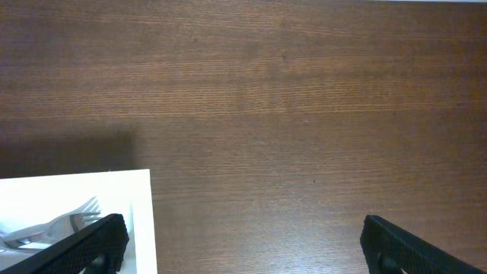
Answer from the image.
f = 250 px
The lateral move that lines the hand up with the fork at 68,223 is 19.1 cm to the left.
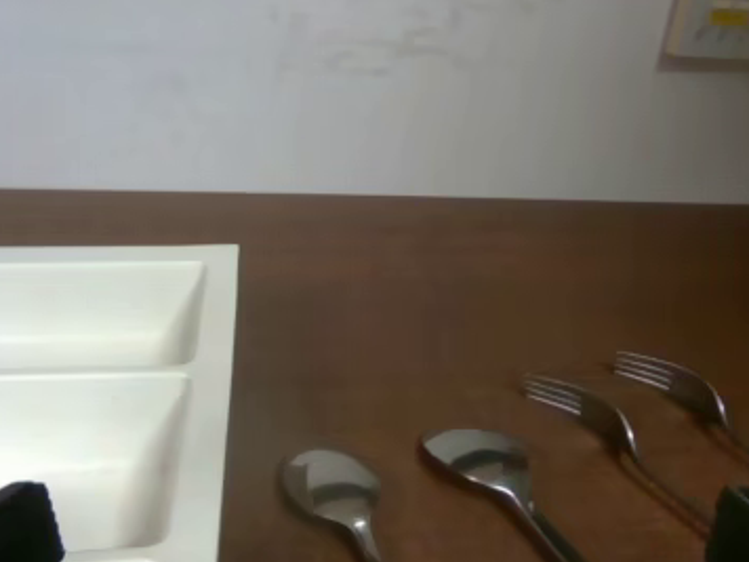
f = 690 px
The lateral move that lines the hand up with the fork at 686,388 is 18.2 cm to the right.
